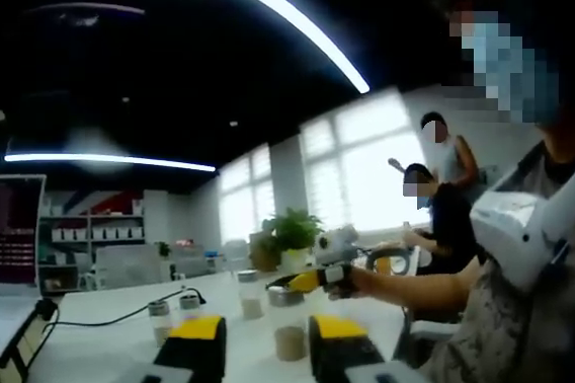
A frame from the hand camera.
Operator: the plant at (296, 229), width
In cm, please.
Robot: ~28.2 cm.
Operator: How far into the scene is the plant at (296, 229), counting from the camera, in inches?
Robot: ~45.9 in.
